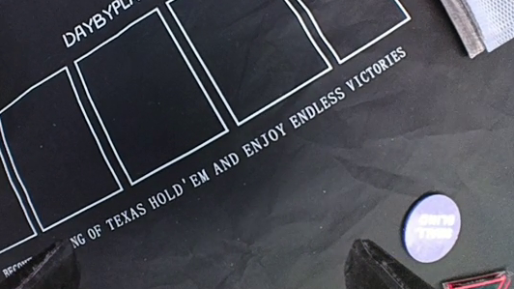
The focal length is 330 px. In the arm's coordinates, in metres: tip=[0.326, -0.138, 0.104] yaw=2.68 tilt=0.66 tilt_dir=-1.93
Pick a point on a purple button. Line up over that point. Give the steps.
Purple button: pixel (432, 226)
Where the gripper would land: (225, 216)
Error right in the image ~ 0.138 m
Error up in the image ~ -0.017 m
Image right, in the arm's axes = (cos(yaw), sin(yaw)) = (cos(2.68), sin(2.68)) = (-0.895, 0.445)
Image up, in the arm's axes = (-sin(yaw), cos(yaw)) = (-0.445, -0.895)
Move = error right * image right + error up * image up = 0.138 * (-0.895, 0.445) + (-0.017) * (-0.445, -0.895) = (-0.116, 0.077) m
Target = tip + move = (0.326, -0.138) + (-0.116, 0.077) = (0.210, -0.061) m
Length of the move = sqrt((-0.116)**2 + 0.077**2) = 0.139 m
Lined up before moving (within 0.02 m)? 0.139 >= 0.02, so no
